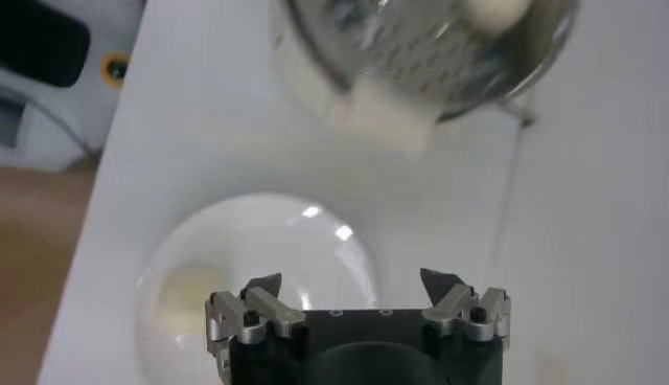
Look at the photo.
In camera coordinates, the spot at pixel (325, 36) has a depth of 33 cm.
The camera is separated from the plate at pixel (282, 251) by 47 cm.
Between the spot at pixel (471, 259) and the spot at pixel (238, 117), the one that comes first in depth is the spot at pixel (238, 117).
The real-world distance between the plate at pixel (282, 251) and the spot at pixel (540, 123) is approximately 48 cm.
